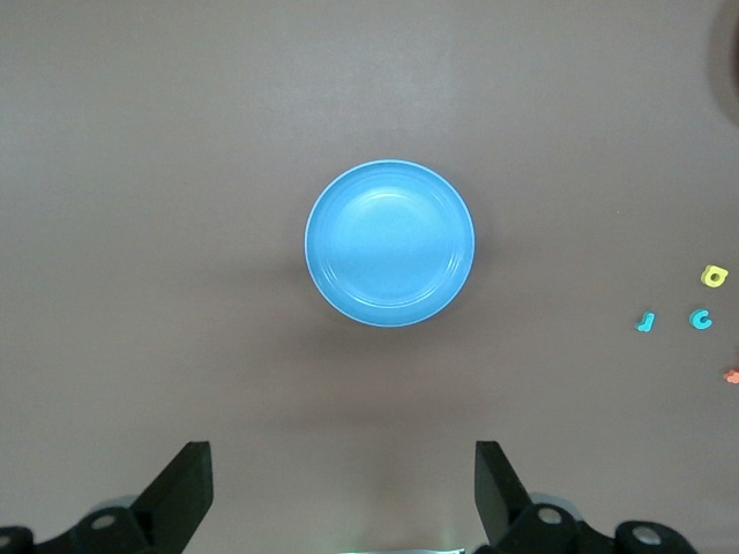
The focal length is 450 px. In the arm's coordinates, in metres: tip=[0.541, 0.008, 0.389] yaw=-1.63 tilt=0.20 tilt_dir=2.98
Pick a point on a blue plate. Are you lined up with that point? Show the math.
Blue plate: pixel (388, 230)
Spot straight below the gripper: (370, 242)
Offset right in the picture ≈ 0.021 m
Offset up in the picture ≈ 0.014 m
Picture right, in the arm's axes = (cos(yaw), sin(yaw)) = (cos(-1.63), sin(-1.63)) = (-0.059, -0.998)
Picture up, in the arm's axes = (-sin(yaw), cos(yaw)) = (0.998, -0.059)
Move = offset right × picture right + offset up × picture up = 0.021 × (-0.059, -0.998) + 0.014 × (0.998, -0.059) = (0.013, -0.022) m
New position = tip + move = (0.541, 0.008) + (0.013, -0.022) = (0.554, -0.014) m
Length of the move = √(0.013² + (-0.022)²) = 0.026 m
Lined up (within 0.02 m)? 0.026 ≥ 0.02, so no
